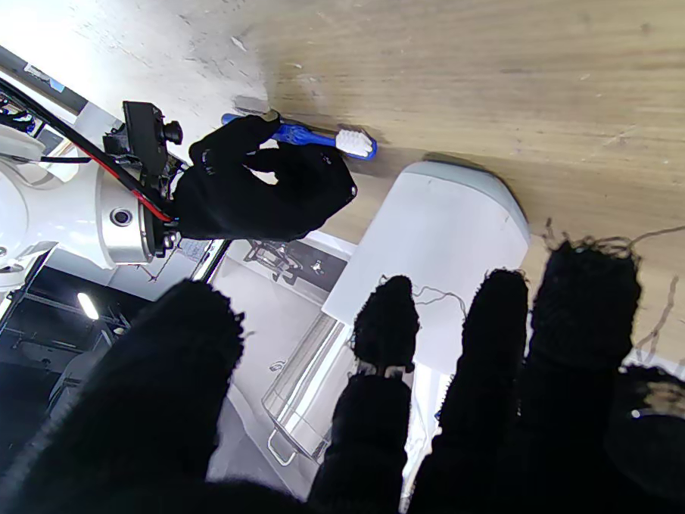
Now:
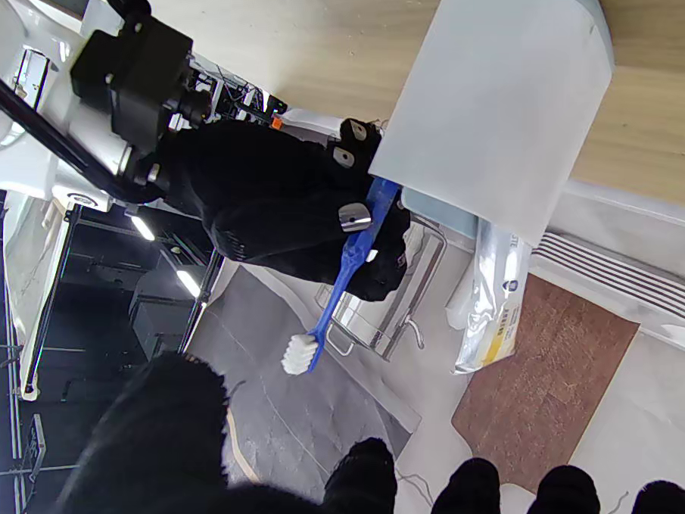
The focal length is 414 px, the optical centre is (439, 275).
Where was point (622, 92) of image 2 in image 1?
[541, 252]
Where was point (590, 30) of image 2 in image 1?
[505, 217]
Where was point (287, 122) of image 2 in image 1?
hidden
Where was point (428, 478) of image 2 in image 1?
out of view
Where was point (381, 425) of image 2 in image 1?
out of view
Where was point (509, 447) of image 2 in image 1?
out of view
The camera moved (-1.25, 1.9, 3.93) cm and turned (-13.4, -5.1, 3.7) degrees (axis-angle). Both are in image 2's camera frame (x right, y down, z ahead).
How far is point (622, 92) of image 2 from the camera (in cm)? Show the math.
Same point in image 1: (541, 252)
Lens distortion: small
Without the rotation = (541, 252) rotated by (13.4, 5.1, -3.7) degrees = (582, 141)
Parallax in y = 141 - 92 = 49 px
Pixels from centre = 141 - 275 = -134 px
Depth = (focal length * move down - pixels from centre * move ahead) / parallax = (414 * 1.9 - (-134) * 3.93) / 49 = (786.6 - (-526.62)) / 49 = 1313.22 / 49 = 26.8 cm
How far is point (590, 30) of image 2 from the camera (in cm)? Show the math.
Same point in image 1: (505, 217)
Lens distortion: small
Without the rotation = (505, 217) rotated by (13.4, 5.1, -3.7) degrees = (542, 105)
Parallax in y = 105 - 30 = 75 px
Pixels from centre = 105 - 275 = -170 px
Depth = (focal length * move down - pixels from centre * move ahead) / parallax = (414 * 1.9 - (-170) * 3.93) / 75 = (786.6 - (-668.1)) / 75 = 1454.7 / 75 = 19.4 cm
